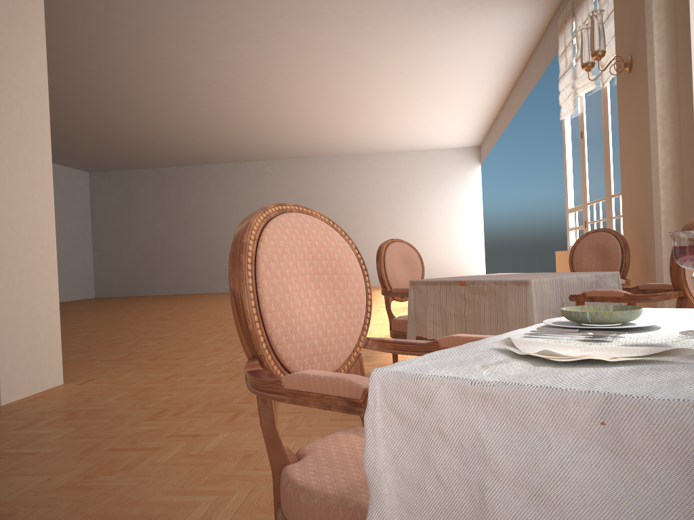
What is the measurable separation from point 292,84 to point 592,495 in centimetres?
1086

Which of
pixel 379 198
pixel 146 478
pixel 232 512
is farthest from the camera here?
pixel 379 198

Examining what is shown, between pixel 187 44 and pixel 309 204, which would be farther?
pixel 309 204

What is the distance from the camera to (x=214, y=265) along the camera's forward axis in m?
18.7

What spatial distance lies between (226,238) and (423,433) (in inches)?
726

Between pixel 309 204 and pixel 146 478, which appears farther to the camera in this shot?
pixel 309 204

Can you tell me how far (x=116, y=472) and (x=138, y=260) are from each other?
1756 centimetres

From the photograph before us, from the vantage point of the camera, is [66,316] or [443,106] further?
[443,106]

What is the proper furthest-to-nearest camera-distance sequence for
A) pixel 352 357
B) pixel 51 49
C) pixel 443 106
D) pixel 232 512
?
pixel 443 106, pixel 51 49, pixel 232 512, pixel 352 357

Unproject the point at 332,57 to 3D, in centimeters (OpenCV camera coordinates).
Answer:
(-23, -329, 941)

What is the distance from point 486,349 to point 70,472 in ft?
7.28

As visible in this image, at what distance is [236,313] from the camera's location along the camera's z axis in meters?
1.15

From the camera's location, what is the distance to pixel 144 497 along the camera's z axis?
211cm

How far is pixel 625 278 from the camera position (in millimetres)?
3615

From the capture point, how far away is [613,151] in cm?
571

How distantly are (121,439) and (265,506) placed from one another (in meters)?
1.19

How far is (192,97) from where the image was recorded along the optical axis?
11.2m

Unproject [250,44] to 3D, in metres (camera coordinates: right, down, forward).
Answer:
(-1.40, -3.23, 8.70)

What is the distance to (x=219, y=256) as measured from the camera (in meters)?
18.7

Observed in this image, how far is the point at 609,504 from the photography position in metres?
0.50

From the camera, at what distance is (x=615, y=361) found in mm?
633

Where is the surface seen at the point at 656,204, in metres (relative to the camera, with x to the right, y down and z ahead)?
(1.80, -0.36, 3.49)

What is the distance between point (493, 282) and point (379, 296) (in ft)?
33.0
